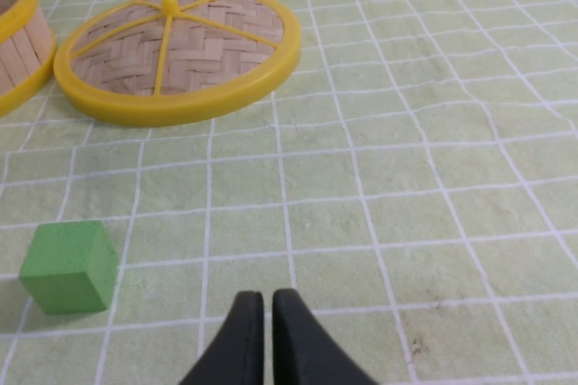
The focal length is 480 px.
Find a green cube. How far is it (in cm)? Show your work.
Location: (67, 274)
Endpoints: (20, 271), (117, 264)
Apparent span = sqrt((117 - 20)^2 + (271 - 264)^2) = 97 px
Real span: about 5.0 cm
Distance = focal length * real span / apparent span = 480 * 5.0 / 97 = 24.7 cm
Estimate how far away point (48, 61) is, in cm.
44.0
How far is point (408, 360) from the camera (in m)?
0.22
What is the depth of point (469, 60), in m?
0.40
